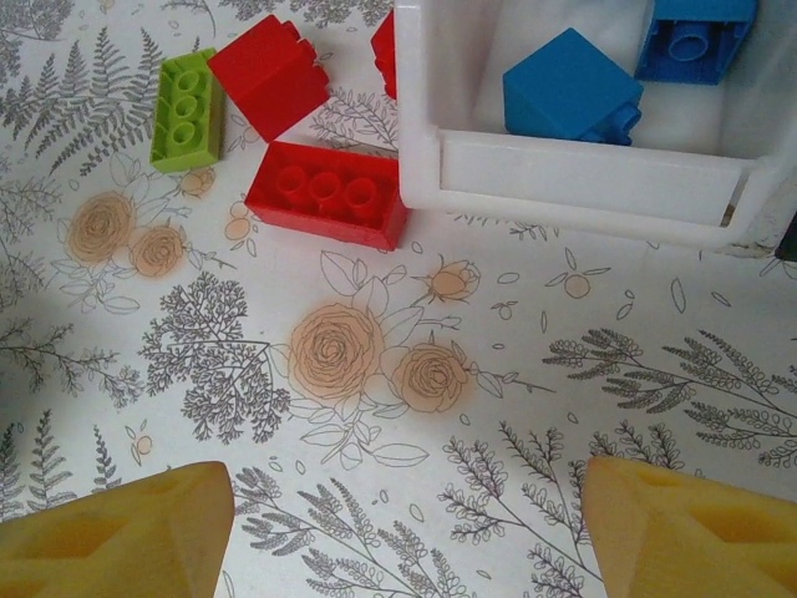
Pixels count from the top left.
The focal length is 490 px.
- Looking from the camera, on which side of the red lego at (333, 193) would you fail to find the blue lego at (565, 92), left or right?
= left
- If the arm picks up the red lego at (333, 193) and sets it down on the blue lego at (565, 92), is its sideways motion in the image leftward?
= no
